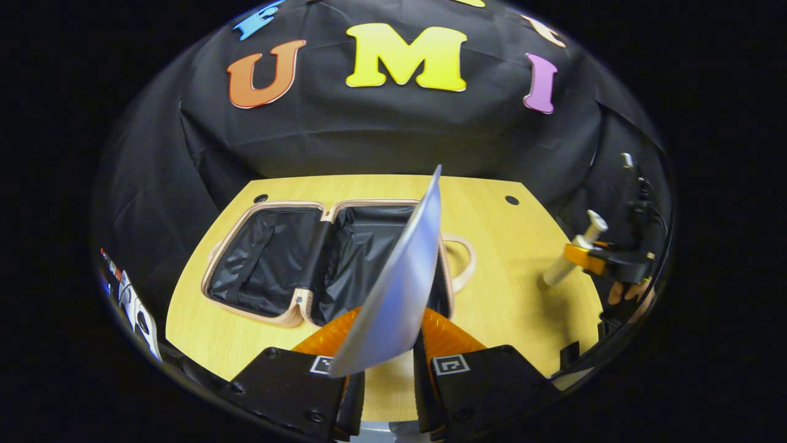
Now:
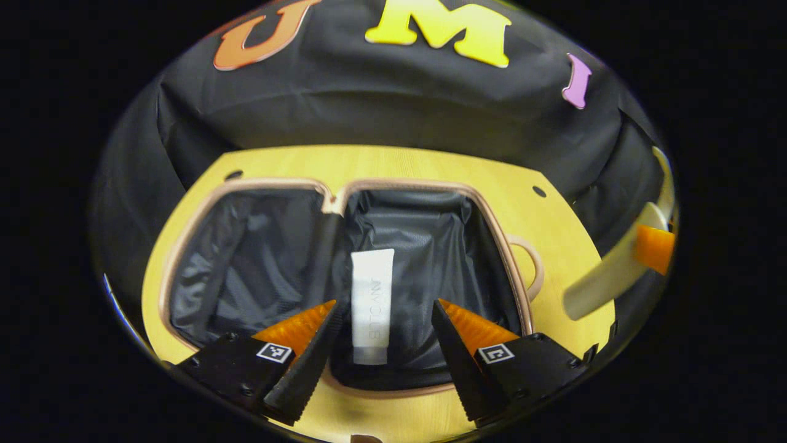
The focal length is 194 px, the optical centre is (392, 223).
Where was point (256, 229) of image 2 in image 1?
[280, 232]
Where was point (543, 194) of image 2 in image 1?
[516, 202]
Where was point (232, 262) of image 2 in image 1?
[262, 253]
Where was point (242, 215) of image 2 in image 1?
[270, 224]
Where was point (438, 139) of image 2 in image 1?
[417, 164]
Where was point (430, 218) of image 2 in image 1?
[396, 225]
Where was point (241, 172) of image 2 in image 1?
[266, 195]
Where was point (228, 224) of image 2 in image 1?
[261, 230]
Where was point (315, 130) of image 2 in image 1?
[321, 163]
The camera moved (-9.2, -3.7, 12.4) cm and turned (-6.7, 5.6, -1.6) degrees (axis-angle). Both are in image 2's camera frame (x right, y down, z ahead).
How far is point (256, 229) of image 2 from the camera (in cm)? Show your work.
Same point in image 1: (280, 232)
Lens distortion: too large to triangulate
Depth ≈ 23.0 cm
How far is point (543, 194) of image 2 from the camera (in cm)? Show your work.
Same point in image 1: (516, 202)
Lens distortion: too large to triangulate
Depth ≈ 44.7 cm
